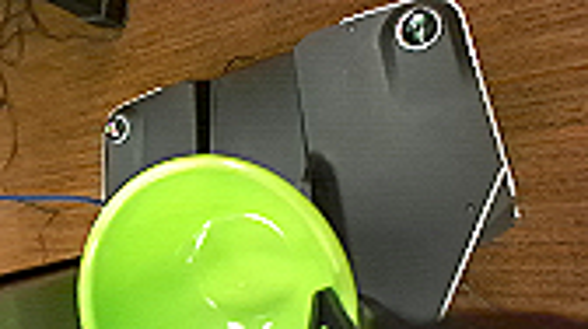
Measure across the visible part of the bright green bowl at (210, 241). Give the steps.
Real size ≈ 11.3 cm
Opposite edges: (89, 241), (334, 241)
Apparent size = 334 − 89 = 245 px
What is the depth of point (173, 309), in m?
0.157
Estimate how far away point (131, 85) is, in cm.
87.5
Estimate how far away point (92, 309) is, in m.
0.142
